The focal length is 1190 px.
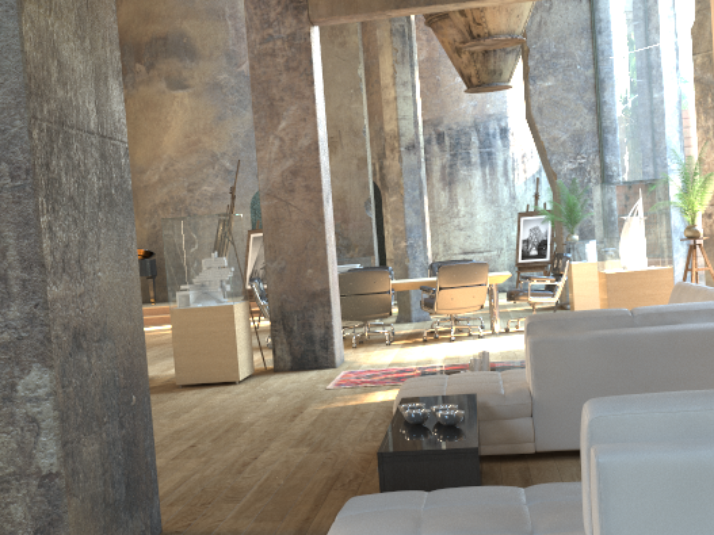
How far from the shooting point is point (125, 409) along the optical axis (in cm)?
456

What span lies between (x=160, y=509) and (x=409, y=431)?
1324 millimetres

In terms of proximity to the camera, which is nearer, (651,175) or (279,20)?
(279,20)

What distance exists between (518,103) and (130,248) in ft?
68.5

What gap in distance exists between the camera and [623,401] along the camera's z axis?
2.86 meters

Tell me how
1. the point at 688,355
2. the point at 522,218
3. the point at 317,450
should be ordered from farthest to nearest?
the point at 522,218
the point at 317,450
the point at 688,355

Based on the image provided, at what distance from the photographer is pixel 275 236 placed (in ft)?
37.8

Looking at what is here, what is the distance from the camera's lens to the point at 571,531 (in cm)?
306

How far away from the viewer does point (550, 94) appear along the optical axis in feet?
57.7

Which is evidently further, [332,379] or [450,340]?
[450,340]

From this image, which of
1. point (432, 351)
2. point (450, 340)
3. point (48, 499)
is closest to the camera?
point (48, 499)

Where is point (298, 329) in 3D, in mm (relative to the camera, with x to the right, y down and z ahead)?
(-566, 605, 11501)

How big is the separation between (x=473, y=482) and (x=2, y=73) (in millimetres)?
2183

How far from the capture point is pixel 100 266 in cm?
440

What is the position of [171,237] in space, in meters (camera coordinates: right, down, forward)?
(-6.32, -1.01, 40.31)

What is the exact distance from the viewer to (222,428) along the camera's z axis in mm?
7899

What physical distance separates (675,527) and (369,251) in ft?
51.6

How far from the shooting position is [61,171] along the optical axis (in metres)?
4.06

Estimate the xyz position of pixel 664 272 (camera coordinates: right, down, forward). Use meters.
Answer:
(2.80, 0.06, 11.17)

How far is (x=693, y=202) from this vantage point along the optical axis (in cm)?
1175

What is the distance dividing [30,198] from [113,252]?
0.79 meters

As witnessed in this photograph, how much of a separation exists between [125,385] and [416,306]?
13.0 m

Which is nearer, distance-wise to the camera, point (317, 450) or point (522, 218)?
point (317, 450)
